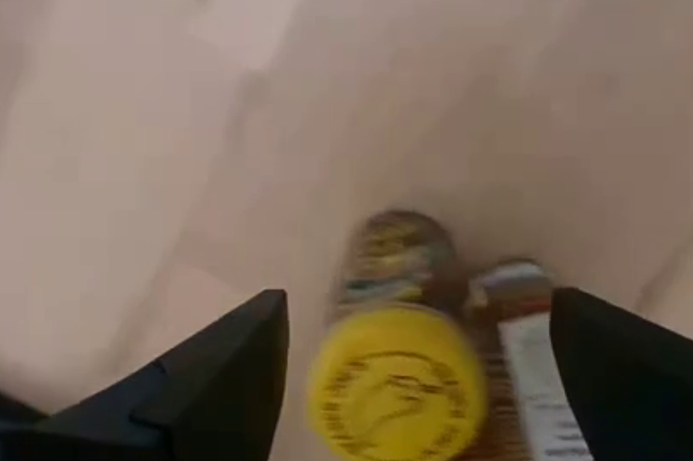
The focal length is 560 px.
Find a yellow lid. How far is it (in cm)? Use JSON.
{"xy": [397, 406], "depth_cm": 14.5}
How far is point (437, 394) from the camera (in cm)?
14.5
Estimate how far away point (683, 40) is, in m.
0.21
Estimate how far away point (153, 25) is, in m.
0.23
